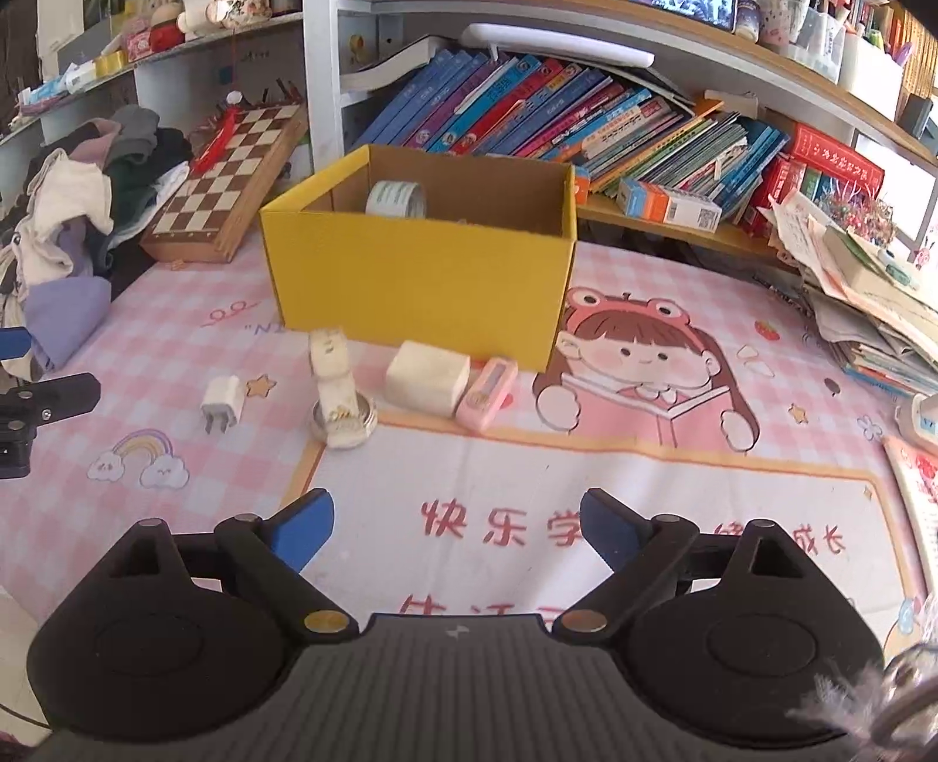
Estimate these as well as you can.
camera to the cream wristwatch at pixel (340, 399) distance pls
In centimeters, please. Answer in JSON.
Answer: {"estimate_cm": 23.7}
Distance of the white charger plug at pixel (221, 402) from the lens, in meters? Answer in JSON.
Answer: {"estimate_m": 0.280}
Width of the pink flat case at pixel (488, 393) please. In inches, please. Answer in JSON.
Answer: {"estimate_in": 1.0}
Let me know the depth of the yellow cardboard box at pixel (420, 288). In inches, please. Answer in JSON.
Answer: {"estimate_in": 12.4}
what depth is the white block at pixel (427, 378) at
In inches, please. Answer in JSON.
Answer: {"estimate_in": 11.7}
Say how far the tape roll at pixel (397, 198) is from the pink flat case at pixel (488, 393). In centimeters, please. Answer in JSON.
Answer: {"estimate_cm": 24.0}
